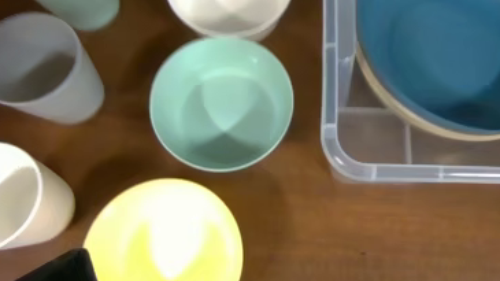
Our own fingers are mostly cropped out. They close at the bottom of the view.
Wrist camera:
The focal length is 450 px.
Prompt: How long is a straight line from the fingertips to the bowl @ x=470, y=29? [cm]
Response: Approximately 39.0 cm.

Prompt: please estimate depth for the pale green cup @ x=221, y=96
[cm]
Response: Close to 42.0 cm.

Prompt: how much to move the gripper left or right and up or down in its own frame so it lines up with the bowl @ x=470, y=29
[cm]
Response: You'd move 15.1 cm right and 4.5 cm down.

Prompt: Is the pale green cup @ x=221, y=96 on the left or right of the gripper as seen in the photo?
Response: Left!

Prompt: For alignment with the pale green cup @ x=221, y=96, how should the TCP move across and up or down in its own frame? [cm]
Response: It's 8.9 cm left and 9.8 cm down.

